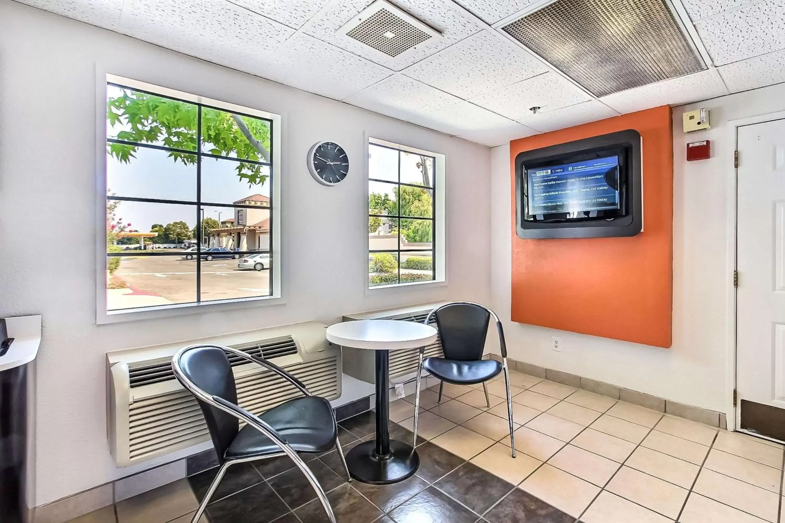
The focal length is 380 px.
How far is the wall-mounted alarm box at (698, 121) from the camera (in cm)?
294.7
